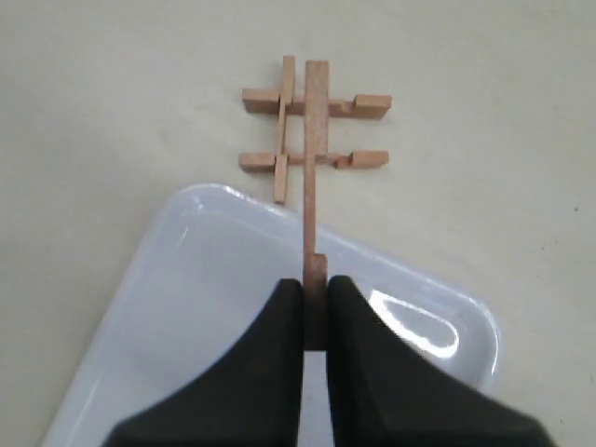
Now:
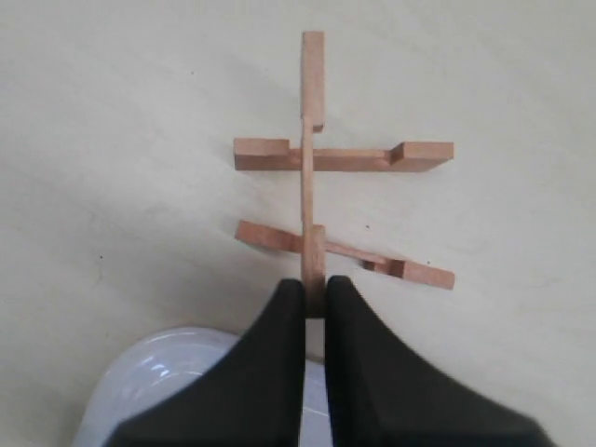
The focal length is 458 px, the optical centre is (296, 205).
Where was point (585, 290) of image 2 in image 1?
[502, 198]
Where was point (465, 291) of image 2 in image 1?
[408, 188]
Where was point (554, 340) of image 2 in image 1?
[472, 230]
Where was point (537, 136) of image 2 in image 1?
[478, 83]
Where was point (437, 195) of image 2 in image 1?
[395, 119]
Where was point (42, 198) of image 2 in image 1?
[128, 96]
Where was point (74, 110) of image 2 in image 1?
[152, 41]
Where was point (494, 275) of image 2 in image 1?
[432, 179]
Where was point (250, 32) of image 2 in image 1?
out of view
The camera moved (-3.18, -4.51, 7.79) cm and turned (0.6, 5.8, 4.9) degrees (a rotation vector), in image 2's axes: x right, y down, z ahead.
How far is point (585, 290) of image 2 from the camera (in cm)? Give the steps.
Match in image 1: (502, 198)
Lens distortion: small
With the camera's turn undone = (502, 198) rotated by (-0.6, -5.8, -4.9) degrees = (447, 188)
Parallax in x = 447 - 585 = -138 px
Pixels from centre = 447 - 296 = 151 px
Depth = (focal length × move right - pixels from centre × move ahead) / parallax = (458 × (-3.18) - 151 × 7.79) / (-138) = (-1456.44 - 1176.29) / (-138) = -2632.73 / (-138) = 19.1 cm
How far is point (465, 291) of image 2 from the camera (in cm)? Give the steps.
Match in image 1: (408, 188)
Lens distortion: small
With the camera's turn undone = (408, 188) rotated by (-0.6, -5.8, -4.9) degrees = (358, 186)
Parallax in x = 358 - 465 = -107 px
Pixels from centre = 358 - 296 = 62 px
Depth = (focal length × move right - pixels from centre × move ahead) / parallax = (458 × (-3.18) - 62 × 7.79) / (-107) = (-1456.44 - 482.98) / (-107) = -1939.42 / (-107) = 18.1 cm
